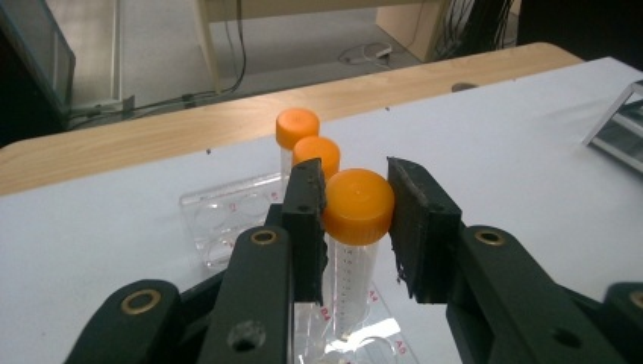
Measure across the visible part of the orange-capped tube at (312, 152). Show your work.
Physical span ≈ 2.0 cm
Opposite edges: (294, 145), (338, 163)
Span in pixels = sqrt((338 - 294)^2 + (163 - 145)^2) = 48 px
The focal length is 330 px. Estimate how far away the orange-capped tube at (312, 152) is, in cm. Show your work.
Distance from the camera = focal length * physical span / span in pixels = 330 * 2.0 / 48 = 13.8 cm
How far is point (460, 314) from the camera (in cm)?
7.4
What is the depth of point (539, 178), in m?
0.312
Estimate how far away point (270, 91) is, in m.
1.605
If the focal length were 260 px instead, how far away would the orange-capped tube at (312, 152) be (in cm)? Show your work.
Distance from the camera = focal length * physical span / span in pixels = 260 * 2.0 / 48 = 10.8 cm
